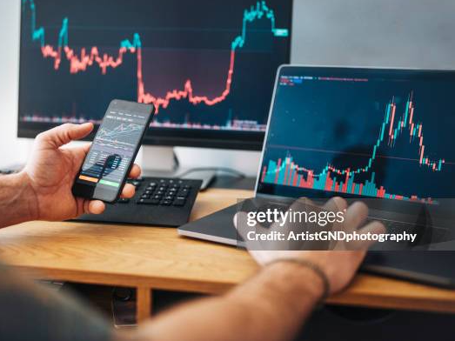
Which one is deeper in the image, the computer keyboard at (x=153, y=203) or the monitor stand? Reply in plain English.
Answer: Comparing the computer keyboard at (x=153, y=203) and the monitor stand, the more distant object is the monitor stand.
